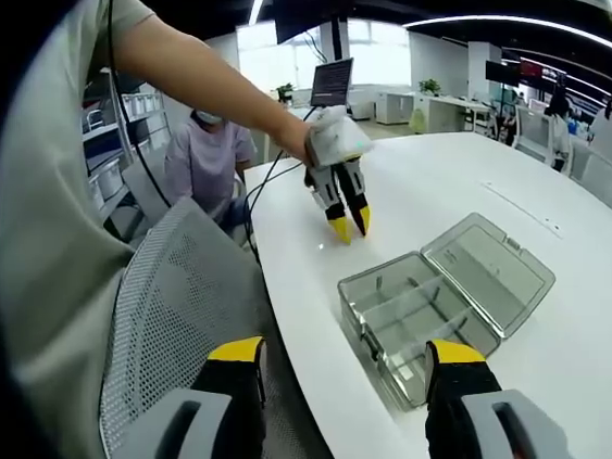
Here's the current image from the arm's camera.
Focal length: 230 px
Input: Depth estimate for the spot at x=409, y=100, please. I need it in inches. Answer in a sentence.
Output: From the viewpoint of this photo, the spot at x=409, y=100 is 147.8in away.
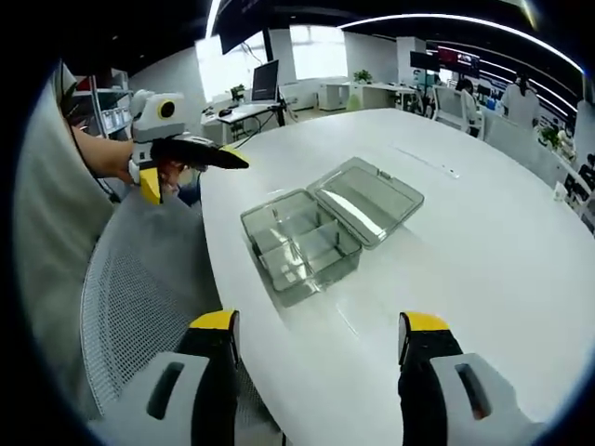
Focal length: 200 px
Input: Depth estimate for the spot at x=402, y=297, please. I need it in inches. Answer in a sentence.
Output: From the viewpoint of this photo, the spot at x=402, y=297 is 8.7in away.
